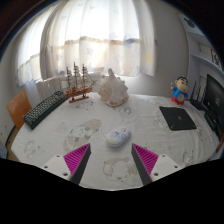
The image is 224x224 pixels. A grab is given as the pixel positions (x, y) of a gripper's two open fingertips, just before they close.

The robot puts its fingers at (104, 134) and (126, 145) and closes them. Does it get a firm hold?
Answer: Yes

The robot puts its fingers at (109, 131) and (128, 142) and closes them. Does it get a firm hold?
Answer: Yes

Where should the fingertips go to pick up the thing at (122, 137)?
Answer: [[110, 130], [129, 141]]

